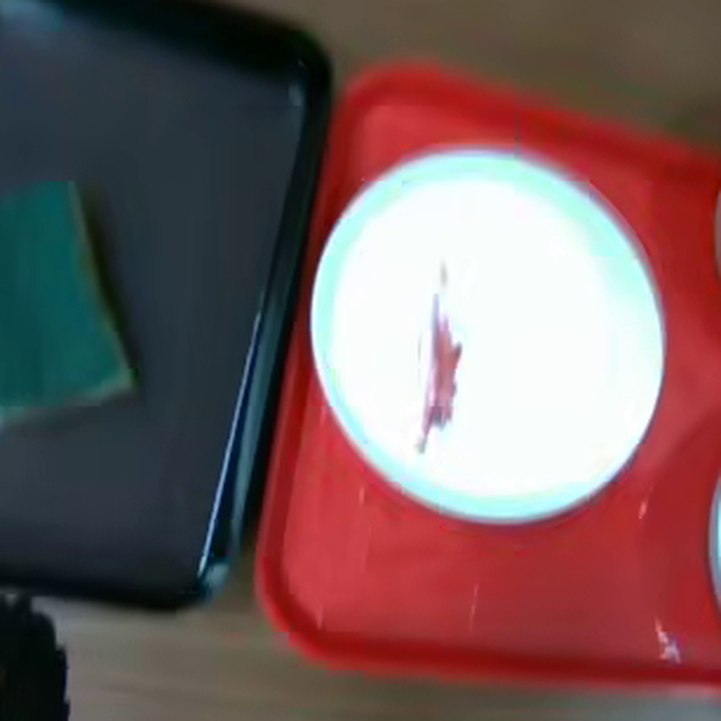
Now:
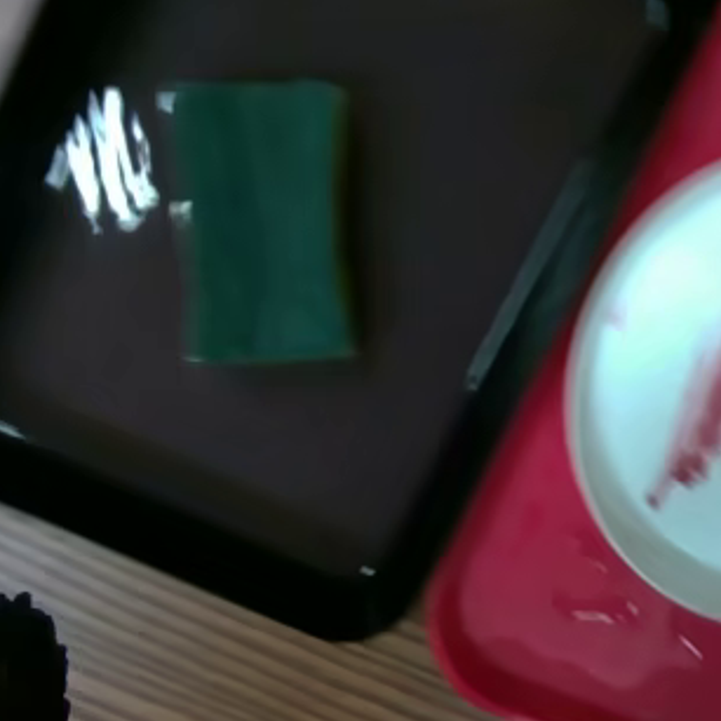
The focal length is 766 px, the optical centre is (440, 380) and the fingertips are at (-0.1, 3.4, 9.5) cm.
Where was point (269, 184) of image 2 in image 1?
[29, 261]
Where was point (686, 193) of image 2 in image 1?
[359, 207]
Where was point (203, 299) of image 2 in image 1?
out of view
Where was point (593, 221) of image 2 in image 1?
[299, 245]
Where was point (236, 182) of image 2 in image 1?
[0, 269]
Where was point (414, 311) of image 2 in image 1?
[178, 343]
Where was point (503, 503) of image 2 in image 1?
[296, 486]
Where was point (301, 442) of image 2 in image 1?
[104, 475]
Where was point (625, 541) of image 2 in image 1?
[409, 483]
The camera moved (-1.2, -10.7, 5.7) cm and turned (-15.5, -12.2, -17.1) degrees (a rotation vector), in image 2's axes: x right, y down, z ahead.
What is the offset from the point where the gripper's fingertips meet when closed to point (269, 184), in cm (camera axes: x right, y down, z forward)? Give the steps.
Same point in image 1: (29, 261)
Lens distortion: small
With the camera's turn undone = (29, 261) rotated by (15.5, 12.2, 17.1) degrees = (273, -42)
Shift in y = -42 - 184 = -226 px
Pixels from centre = -42 - 380 = -422 px
Depth = (focal length * move down - pixels from centre * move ahead) / shift = (766 * (-10.7) - (-422) * 5.7) / (-226) = (-8196.2 - (-2405.4)) / (-226) = -5790.8 / (-226) = 25.6 cm
Right of the camera = (x - centre x) * depth / focal length = (269 - 440) * 25.6 / 766 = -5.7 cm
Down from the camera = (y - centre y) * depth / focal length = (184 - 380) * 25.6 / 766 = -6.6 cm
Offset = (right, down, depth) - fingertips = (-5.7, -6.6, 25.6) - (-0.1, 3.4, 9.5) = (-5.6, -10.0, 16.1) cm
Between the fingers? no
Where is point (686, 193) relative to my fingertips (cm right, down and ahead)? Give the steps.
Same point in image 1: (359, 207)
Lens distortion: small
With the camera's turn undone = (359, 207) rotated by (15.5, 12.2, 17.1) degrees = (616, -24)
Shift in y = -24 - 193 = -217 px
Pixels from centre = -24 - 380 = -404 px
Depth = (focal length * move down - pixels from centre * move ahead) / shift = (766 * (-10.7) - (-404) * 5.7) / (-217) = (-8196.2 - (-2302.8)) / (-217) = -5893.4 / (-217) = 27.2 cm
Right of the camera = (x - centre x) * depth / focal length = (686 - 440) * 27.2 / 766 = 8.7 cm
Down from the camera = (y - centre y) * depth / focal length = (193 - 380) * 27.2 / 766 = -6.6 cm
Offset = (right, down, depth) - fingertips = (8.7, -6.6, 27.2) - (-0.1, 3.4, 9.5) = (8.8, -10.0, 17.7) cm
Between the fingers? no
